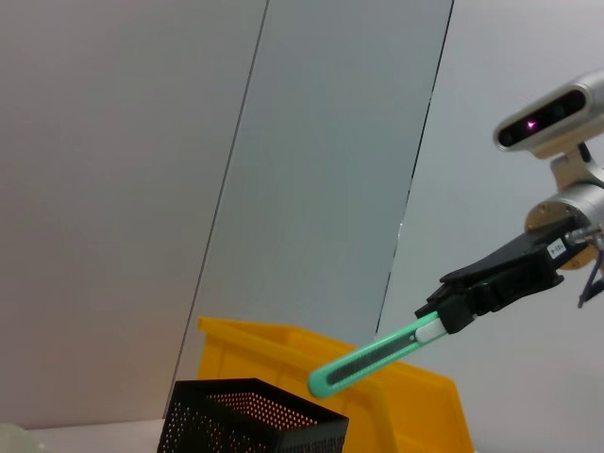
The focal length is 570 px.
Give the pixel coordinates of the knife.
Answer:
[377,357]

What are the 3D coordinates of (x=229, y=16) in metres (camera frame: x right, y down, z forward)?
(-0.067, -0.217, 0.590)

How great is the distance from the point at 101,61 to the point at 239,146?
0.177 metres

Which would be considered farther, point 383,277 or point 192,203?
point 383,277

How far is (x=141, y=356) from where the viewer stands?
563 mm

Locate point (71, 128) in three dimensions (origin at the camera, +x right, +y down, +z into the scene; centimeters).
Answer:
(-18.4, -8.2, 47.5)

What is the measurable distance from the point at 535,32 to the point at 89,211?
2.361 ft

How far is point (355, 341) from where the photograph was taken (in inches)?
34.36

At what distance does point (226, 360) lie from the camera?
1.584 feet

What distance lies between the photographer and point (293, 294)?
0.736 m

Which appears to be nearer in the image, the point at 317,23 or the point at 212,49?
the point at 212,49

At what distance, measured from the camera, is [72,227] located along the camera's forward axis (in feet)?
1.600

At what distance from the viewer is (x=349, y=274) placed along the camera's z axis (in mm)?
833

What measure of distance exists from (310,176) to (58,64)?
0.344m

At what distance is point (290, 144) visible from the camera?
27.16 inches

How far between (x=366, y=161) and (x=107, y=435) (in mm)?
498

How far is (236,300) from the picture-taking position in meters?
0.655

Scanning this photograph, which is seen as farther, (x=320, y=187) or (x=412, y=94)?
(x=412, y=94)
